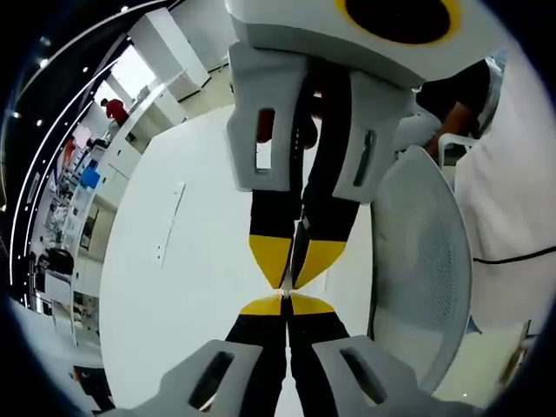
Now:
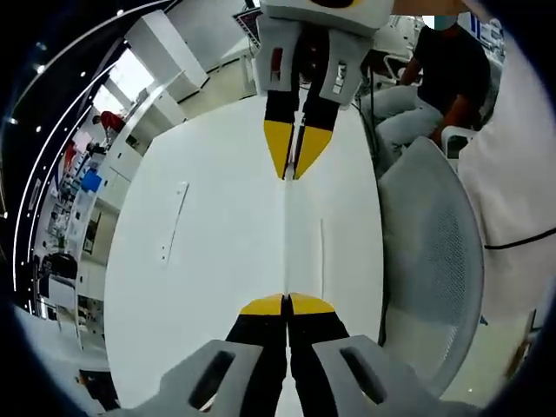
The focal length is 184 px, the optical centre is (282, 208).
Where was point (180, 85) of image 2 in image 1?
[181, 84]
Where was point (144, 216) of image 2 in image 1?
[141, 215]
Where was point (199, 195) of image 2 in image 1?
[195, 196]
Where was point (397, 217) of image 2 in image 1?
[389, 224]
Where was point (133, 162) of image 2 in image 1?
[132, 159]
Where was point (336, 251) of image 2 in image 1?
hidden
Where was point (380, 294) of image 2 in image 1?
[370, 298]
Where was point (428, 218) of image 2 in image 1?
[419, 226]
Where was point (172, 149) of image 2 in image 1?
[171, 149]
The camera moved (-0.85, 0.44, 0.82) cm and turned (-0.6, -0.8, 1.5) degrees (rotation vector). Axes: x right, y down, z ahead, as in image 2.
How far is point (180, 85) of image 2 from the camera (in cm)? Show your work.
In image 1: (181, 84)
Lens distortion: too large to triangulate
Estimated depth ≈ 283.6 cm
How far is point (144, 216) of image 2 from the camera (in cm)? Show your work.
In image 1: (141, 215)
Lens distortion: too large to triangulate
Estimated depth ≈ 61.5 cm
